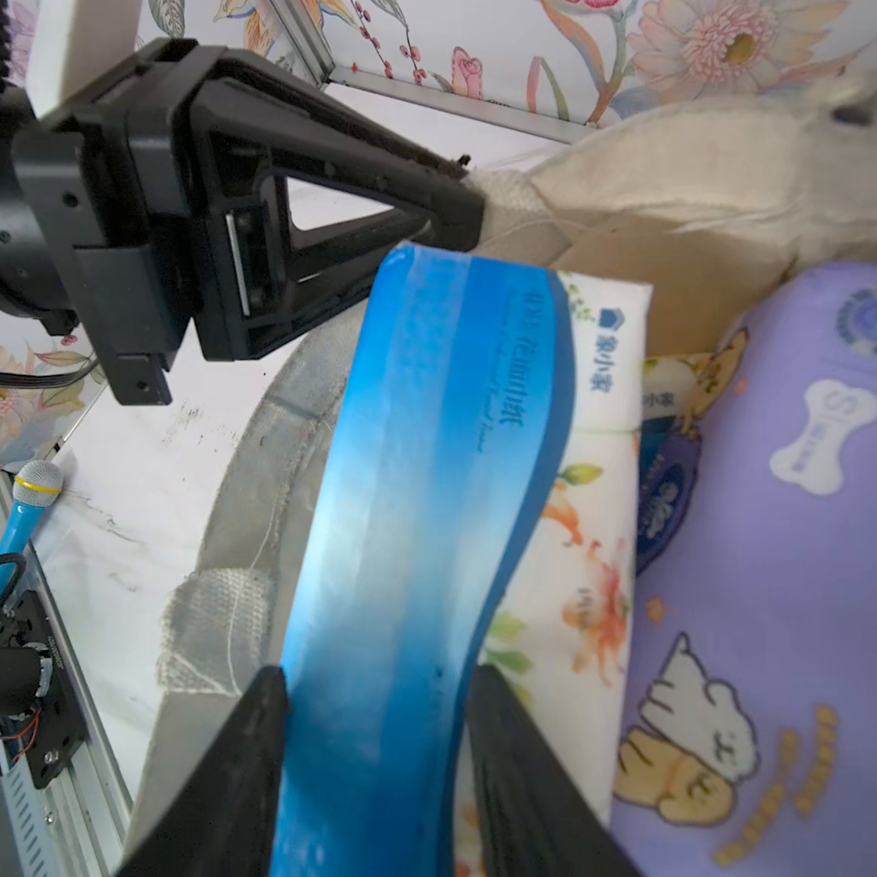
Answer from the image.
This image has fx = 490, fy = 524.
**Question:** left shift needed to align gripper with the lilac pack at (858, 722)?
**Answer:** no

